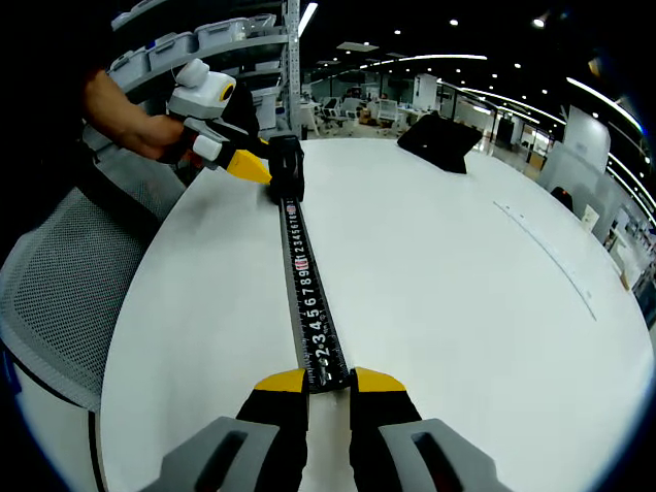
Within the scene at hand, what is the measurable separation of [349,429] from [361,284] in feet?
0.382

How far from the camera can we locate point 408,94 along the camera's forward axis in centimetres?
420.3

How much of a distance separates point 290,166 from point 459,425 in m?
0.307

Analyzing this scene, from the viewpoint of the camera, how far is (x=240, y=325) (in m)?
0.148

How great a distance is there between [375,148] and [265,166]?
0.996ft

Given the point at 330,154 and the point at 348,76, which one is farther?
the point at 348,76

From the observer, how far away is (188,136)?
0.193 m

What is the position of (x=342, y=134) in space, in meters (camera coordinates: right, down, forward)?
(0.266, -2.053, 3.642)

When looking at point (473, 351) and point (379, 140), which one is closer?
point (473, 351)

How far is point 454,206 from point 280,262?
10.77 inches

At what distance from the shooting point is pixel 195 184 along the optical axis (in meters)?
0.385

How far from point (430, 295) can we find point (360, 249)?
83mm

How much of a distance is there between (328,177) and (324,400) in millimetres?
327

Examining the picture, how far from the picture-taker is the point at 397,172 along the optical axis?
1.288ft

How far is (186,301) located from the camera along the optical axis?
6.35 inches

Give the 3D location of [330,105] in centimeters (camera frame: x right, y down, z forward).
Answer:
(4.5, -301.0, 398.2)

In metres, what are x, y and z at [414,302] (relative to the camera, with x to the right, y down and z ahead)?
(0.071, 0.046, 0.166)

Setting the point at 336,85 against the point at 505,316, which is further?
the point at 336,85

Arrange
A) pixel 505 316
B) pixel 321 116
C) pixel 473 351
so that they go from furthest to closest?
pixel 321 116 > pixel 505 316 > pixel 473 351

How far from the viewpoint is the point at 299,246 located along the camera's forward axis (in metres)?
0.200

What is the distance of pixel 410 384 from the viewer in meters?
0.114

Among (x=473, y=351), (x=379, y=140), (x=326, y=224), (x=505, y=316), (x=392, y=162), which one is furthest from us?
(x=379, y=140)

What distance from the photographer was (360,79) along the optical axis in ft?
13.947
